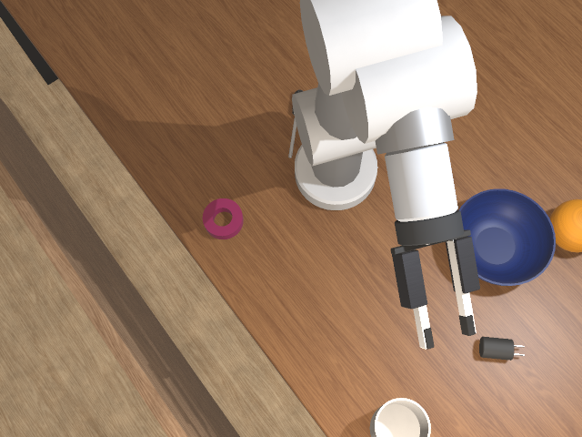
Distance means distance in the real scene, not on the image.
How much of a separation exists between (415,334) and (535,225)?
0.258m

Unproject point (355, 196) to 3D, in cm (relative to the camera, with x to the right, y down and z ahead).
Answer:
(10.3, -3.6, 107.6)

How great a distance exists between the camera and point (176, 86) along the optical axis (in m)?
1.192

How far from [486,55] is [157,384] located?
792mm

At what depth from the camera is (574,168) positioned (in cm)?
112.1

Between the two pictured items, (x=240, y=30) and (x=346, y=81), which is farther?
(x=240, y=30)

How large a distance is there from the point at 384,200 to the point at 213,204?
28.1cm

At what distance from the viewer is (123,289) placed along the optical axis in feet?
4.777

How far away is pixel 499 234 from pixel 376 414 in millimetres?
363

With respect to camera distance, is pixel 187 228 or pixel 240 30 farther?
pixel 240 30

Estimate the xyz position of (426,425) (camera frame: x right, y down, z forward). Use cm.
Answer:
(18.8, 28.6, 92.7)

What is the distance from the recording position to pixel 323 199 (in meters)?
1.076

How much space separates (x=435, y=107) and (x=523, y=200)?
466 millimetres

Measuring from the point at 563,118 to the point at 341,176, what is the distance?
1.371ft

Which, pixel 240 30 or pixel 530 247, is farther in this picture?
pixel 240 30

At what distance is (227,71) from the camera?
1200 millimetres

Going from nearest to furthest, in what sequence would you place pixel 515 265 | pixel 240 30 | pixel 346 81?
pixel 346 81, pixel 515 265, pixel 240 30

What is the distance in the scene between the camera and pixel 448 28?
2.131 ft

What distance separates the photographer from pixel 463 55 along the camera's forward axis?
0.641m

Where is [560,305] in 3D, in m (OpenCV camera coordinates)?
(0.419, 0.135, 1.045)

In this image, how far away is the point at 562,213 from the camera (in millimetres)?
1028

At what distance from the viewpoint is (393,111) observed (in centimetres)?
64.7

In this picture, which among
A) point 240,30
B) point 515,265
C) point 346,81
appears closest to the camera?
point 346,81
